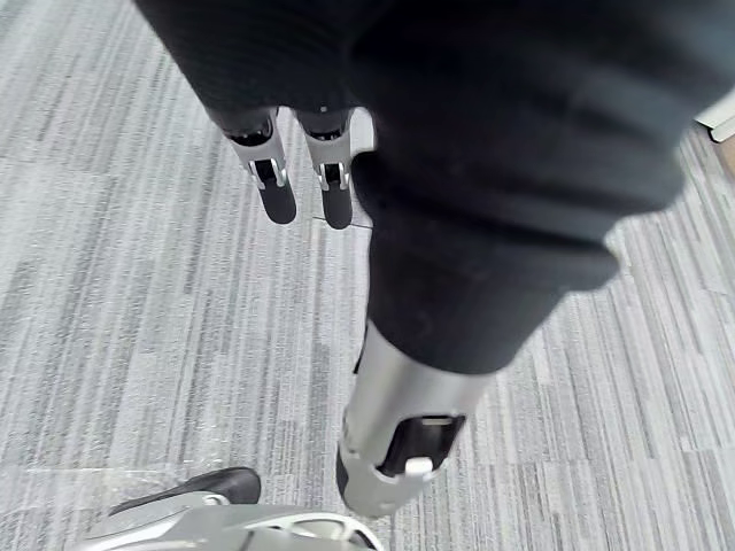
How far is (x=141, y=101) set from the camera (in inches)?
25.78

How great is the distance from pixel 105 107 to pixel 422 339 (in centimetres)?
81.7

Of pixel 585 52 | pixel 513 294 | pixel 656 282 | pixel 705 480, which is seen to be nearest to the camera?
pixel 585 52

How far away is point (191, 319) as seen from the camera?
0.557 meters

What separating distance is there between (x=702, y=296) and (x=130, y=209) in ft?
5.040

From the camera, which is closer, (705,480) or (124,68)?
(124,68)

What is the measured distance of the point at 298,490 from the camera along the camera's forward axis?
53.7 centimetres

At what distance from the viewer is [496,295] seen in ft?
0.202

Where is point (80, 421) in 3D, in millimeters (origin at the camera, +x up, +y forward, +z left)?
(-184, 467, 401)

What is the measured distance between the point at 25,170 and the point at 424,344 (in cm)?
75.6

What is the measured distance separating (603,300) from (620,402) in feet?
0.865

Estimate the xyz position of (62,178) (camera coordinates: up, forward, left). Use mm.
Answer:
(170, 556, 507)

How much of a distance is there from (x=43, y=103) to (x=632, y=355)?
4.487ft

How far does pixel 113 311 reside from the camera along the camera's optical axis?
20.55 inches

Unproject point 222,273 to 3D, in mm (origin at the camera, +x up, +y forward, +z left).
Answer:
(19, 599, 270)

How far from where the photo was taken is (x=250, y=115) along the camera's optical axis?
8.3 cm

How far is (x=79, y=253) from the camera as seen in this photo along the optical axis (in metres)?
0.531

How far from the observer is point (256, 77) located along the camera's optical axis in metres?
0.063

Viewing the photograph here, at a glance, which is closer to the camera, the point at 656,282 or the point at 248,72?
the point at 248,72

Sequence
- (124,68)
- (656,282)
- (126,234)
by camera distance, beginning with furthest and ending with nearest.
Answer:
1. (656,282)
2. (124,68)
3. (126,234)

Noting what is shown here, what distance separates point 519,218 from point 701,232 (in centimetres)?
163.4

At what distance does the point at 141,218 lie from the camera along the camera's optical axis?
58.0 centimetres
